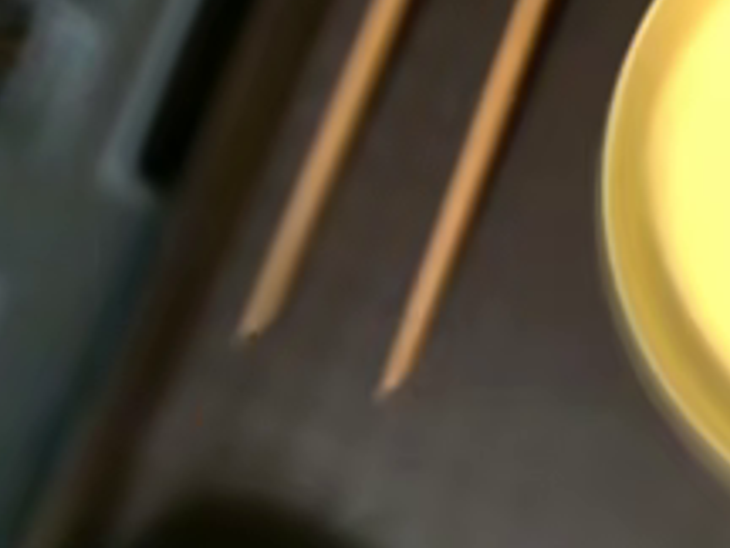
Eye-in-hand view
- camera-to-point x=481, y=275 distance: 30 centimeters
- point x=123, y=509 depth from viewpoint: 33 centimeters
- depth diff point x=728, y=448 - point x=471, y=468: -4 centimeters
